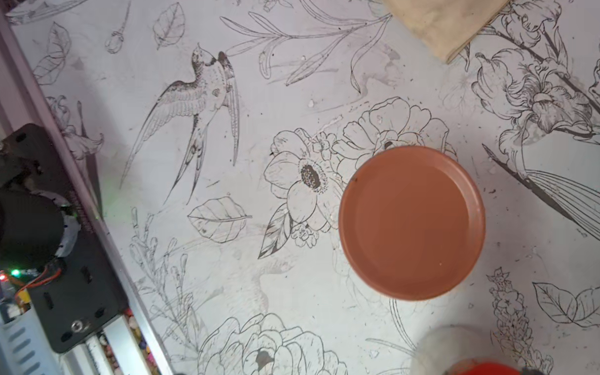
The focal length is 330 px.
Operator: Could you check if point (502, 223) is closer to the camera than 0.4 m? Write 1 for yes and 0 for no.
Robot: 1
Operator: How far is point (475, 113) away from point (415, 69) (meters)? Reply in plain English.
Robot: The vector from point (475, 113) to point (415, 69) has a length of 0.068 m.
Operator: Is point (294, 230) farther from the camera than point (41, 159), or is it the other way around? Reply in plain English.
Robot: Comparing point (41, 159) and point (294, 230), the more distant object is point (41, 159).
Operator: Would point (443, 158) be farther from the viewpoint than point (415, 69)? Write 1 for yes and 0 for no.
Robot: 0
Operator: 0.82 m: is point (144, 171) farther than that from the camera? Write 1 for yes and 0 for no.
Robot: 0
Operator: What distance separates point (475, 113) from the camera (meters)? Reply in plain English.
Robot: From the viewpoint of this photo, point (475, 113) is 0.283 m away.
